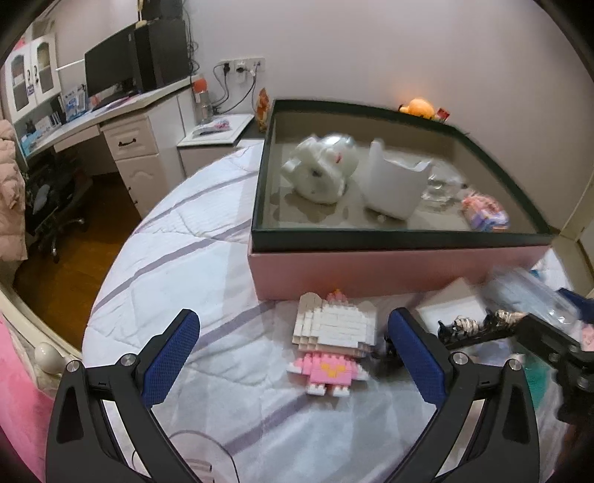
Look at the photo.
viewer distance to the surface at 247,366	109 mm.
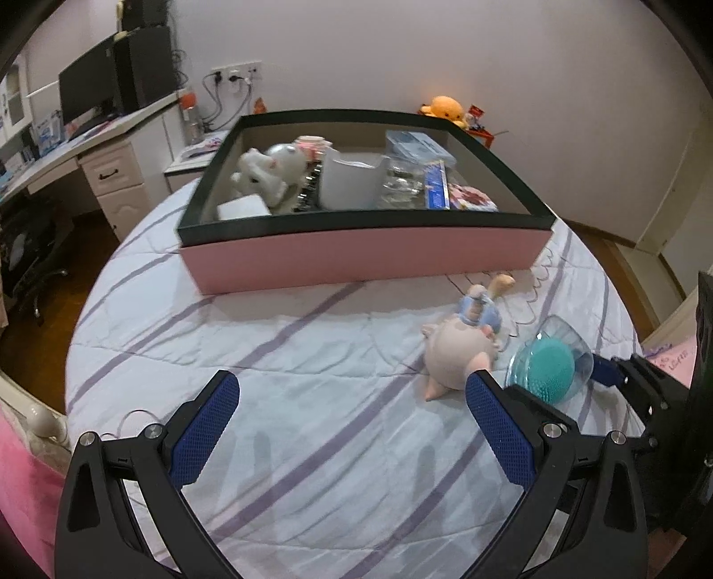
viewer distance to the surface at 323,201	211 mm.
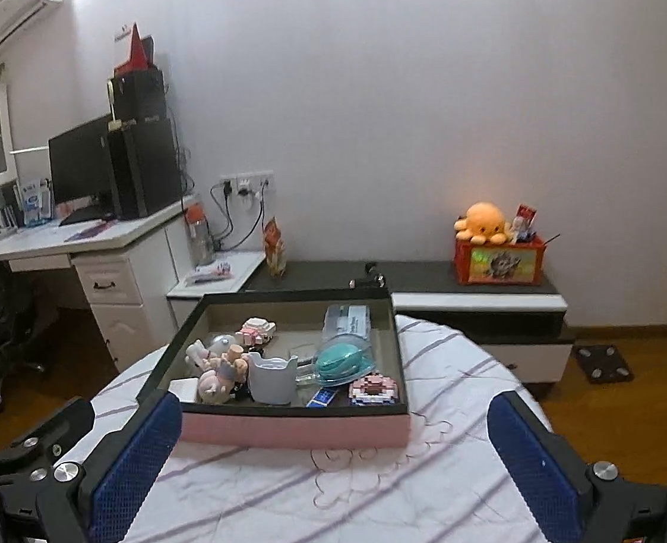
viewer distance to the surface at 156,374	373 mm.
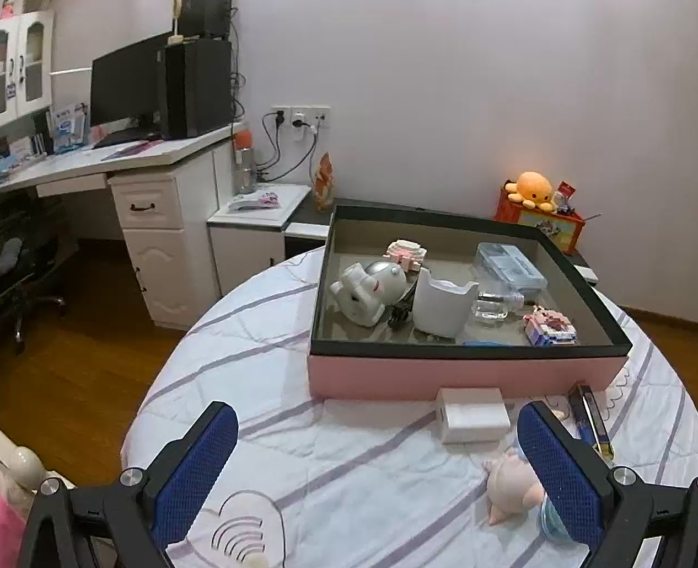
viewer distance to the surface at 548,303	356 mm.
